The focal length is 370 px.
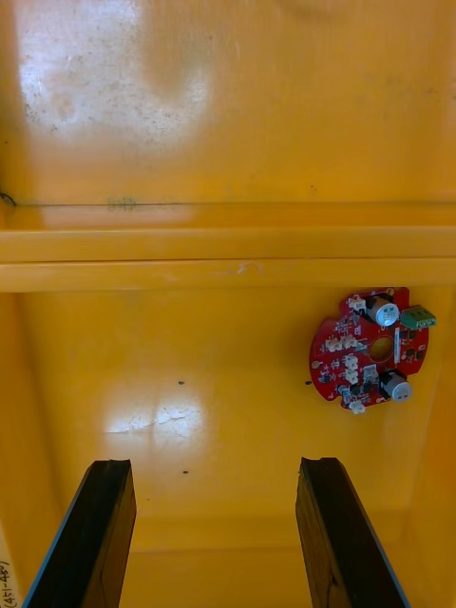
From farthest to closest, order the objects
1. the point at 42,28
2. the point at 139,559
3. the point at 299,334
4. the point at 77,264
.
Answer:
the point at 139,559, the point at 299,334, the point at 42,28, the point at 77,264

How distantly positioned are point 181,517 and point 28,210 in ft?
0.91

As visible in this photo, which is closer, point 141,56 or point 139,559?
point 141,56

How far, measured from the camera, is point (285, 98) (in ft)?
0.71

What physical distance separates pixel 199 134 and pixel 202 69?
0.113ft

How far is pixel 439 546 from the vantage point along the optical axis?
290 mm

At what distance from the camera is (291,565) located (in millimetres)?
331

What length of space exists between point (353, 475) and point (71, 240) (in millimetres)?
289

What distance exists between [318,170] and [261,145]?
3.8cm

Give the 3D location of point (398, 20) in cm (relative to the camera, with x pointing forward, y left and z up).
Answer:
(20.4, -9.9, 15.2)

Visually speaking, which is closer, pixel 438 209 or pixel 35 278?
pixel 35 278

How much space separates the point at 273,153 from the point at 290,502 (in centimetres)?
28.2

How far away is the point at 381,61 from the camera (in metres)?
0.21

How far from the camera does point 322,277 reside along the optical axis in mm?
184

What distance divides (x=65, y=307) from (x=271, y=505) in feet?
0.78

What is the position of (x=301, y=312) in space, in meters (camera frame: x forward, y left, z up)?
(0.259, -0.057, -0.012)

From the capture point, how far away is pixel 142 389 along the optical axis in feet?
0.91

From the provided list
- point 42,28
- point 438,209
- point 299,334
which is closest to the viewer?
point 42,28

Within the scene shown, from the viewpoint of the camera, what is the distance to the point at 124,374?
0.27 m

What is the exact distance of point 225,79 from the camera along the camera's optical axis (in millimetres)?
212

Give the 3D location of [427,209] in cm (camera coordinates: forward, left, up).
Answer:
(22.7, -12.8, 5.2)

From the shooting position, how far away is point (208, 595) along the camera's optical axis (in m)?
0.32
